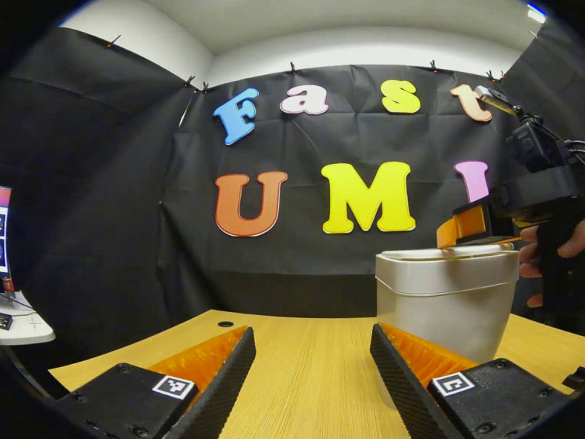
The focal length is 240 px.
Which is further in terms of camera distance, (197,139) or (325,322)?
(197,139)

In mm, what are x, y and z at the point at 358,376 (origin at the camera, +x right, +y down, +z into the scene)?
(118, 339, 345)

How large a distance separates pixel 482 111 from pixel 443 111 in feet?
0.773

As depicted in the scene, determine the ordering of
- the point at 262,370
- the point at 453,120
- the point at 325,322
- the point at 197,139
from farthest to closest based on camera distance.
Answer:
the point at 197,139
the point at 453,120
the point at 325,322
the point at 262,370

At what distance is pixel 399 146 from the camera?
0.840 m

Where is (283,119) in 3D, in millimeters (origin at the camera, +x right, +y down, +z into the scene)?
(-48, -505, 965)

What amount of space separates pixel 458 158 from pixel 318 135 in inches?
23.49

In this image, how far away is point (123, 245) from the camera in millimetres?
734

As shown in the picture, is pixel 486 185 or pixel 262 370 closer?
pixel 262 370

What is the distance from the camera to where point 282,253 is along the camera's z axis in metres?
0.837

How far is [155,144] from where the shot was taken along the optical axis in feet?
2.987

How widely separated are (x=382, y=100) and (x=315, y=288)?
0.945 meters

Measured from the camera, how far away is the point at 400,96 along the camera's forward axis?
877 mm

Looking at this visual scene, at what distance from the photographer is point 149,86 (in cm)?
82.5

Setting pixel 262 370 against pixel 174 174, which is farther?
pixel 174 174

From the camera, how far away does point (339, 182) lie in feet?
2.812

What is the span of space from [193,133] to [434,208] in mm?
1126

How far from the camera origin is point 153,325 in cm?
76.2

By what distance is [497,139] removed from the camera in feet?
2.296

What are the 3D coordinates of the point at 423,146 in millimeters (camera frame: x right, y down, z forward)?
(524, -347, 815)

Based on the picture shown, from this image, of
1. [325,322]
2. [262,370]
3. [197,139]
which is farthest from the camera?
[197,139]

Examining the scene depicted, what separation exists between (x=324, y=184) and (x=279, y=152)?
0.248 metres

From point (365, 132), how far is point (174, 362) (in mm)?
995
